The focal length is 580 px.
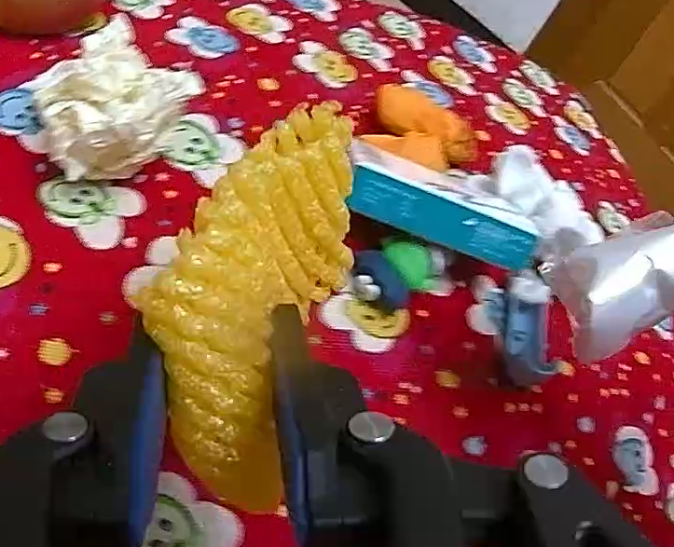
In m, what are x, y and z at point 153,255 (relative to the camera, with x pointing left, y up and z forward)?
(0.065, 0.005, 0.197)

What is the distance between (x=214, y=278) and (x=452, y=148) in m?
0.22

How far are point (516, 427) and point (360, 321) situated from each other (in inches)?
3.27

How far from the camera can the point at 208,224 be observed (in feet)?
0.36

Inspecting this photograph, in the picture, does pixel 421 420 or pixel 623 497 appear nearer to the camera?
pixel 421 420

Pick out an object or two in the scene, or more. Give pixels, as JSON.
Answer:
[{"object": "yellow foam net", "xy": [262, 227]}]

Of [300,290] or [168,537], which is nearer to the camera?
[300,290]

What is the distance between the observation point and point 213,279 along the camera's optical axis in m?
0.10

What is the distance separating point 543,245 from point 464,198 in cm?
6.6

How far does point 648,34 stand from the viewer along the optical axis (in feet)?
5.04

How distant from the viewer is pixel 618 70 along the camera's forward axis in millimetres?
1653

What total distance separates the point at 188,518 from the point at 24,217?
0.12 metres

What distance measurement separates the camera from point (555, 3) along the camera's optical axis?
1.51 metres

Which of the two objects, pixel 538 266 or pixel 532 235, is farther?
pixel 538 266

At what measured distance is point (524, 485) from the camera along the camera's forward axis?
74 mm

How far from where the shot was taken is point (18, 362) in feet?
0.50

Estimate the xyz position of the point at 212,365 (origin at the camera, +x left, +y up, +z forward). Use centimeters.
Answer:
(2.2, -1.7, 10.0)

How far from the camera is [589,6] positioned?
1518mm
